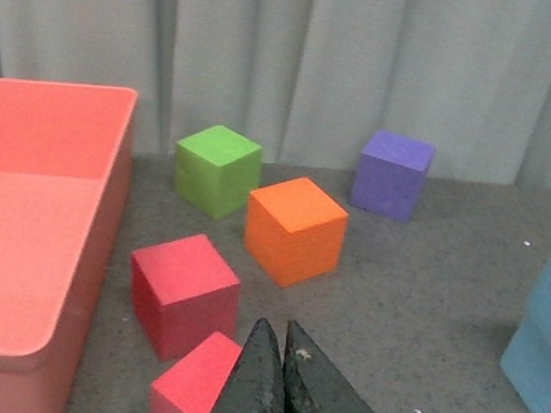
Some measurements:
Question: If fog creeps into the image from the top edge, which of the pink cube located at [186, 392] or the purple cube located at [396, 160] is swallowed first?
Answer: the purple cube

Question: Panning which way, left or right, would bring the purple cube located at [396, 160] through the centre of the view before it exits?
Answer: right

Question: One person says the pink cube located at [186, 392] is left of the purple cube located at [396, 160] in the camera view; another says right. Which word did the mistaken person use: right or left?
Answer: right

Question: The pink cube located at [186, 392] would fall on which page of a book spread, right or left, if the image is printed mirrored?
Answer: right

